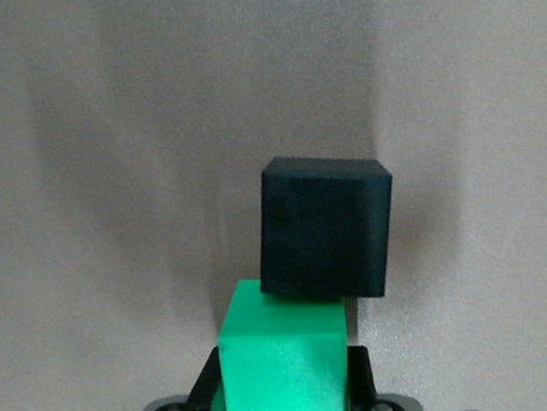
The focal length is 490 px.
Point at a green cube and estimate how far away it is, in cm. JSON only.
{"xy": [285, 379], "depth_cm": 13.1}
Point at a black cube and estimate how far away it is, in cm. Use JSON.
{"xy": [326, 226], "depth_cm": 12.7}
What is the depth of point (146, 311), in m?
0.170
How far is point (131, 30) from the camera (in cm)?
15.3
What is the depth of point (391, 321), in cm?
17.1
